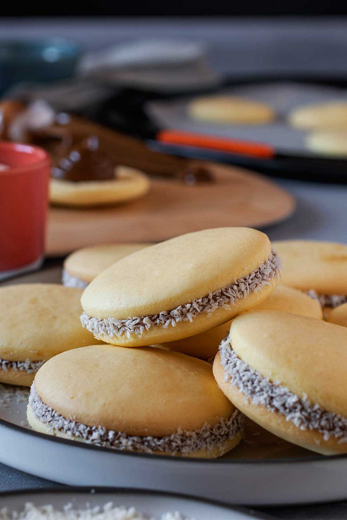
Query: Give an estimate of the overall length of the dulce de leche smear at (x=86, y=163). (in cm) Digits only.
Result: 3.3
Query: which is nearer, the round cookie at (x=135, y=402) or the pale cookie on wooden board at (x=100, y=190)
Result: round cookie
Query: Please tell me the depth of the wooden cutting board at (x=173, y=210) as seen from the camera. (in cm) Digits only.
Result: 55.6
